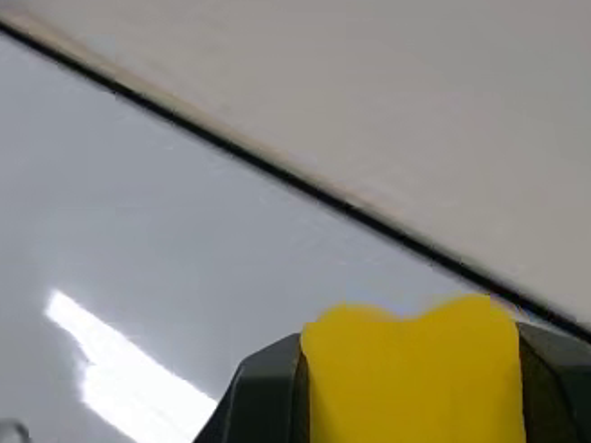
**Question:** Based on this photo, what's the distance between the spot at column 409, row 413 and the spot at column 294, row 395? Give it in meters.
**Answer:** 0.015

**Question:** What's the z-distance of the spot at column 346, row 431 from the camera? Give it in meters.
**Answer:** 0.084

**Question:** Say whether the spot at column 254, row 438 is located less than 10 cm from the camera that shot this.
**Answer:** yes

